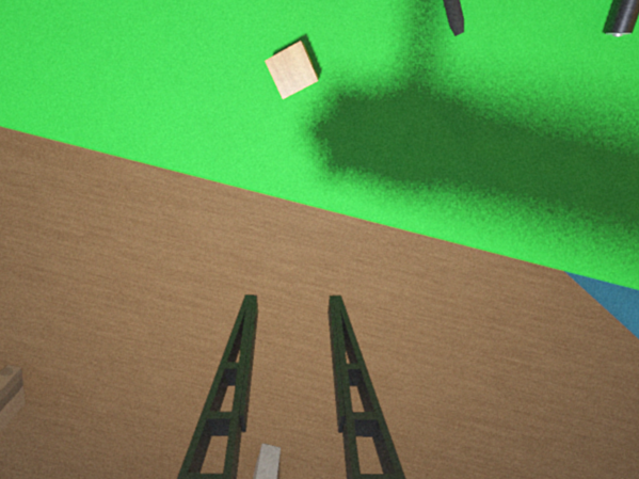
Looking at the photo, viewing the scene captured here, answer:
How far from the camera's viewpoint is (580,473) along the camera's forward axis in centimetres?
175.0

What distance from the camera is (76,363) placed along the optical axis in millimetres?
1582

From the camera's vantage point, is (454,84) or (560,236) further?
(560,236)

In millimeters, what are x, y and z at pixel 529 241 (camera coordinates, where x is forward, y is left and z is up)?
(315, -169, -1)

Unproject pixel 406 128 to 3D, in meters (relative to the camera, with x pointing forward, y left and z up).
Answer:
(0.279, -0.063, 0.081)

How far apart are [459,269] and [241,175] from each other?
1172 mm

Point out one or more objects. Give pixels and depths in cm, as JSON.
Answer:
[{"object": "block", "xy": [292, 69], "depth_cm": 23.9}, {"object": "plug", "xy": [451, 2], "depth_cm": 23.6}]

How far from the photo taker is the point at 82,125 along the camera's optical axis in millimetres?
282

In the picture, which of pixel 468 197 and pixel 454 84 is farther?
pixel 468 197

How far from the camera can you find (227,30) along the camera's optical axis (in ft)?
0.83

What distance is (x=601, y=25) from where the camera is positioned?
24.9 cm

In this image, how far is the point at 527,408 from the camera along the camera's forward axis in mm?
1594

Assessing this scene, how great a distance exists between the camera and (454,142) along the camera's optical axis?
0.28m

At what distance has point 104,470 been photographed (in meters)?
1.90

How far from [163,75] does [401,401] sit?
1624mm

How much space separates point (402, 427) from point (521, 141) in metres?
1.66

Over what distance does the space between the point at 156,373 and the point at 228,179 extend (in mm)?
1572
